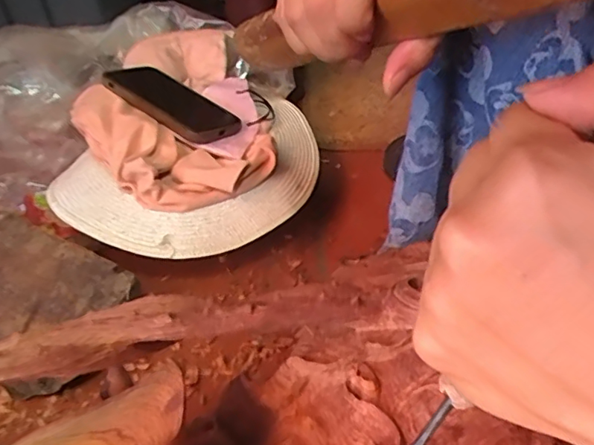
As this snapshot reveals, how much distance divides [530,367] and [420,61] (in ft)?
0.57

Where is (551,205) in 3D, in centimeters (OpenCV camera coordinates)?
(5.8, -0.4, 12.3)

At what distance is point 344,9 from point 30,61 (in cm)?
50.3

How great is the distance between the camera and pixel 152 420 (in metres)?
0.22

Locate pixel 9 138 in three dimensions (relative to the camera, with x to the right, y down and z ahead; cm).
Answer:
(-33.9, -9.9, 64.0)

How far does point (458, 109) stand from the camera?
1.143ft

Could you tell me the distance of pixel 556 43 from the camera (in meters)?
0.27

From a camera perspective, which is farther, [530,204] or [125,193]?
[125,193]

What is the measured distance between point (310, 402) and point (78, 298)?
31.4 cm

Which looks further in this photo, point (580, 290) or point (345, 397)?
point (345, 397)

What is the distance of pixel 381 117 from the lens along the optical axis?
2.673ft

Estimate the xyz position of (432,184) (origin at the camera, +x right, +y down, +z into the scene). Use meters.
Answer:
(0.088, -0.024, 0.353)

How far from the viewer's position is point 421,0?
0.739 feet

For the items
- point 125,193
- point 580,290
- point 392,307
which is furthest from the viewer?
point 125,193

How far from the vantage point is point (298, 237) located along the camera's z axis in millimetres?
638

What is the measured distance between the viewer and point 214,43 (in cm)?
69.3

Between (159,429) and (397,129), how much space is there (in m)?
0.63

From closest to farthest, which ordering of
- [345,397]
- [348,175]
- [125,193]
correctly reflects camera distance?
[345,397] < [125,193] < [348,175]

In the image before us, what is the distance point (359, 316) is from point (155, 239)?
32.3 centimetres

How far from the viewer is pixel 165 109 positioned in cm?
58.1

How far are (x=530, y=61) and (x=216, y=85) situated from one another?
451 millimetres

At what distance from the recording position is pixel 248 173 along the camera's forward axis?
1.845 feet

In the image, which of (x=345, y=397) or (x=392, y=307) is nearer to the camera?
(x=345, y=397)
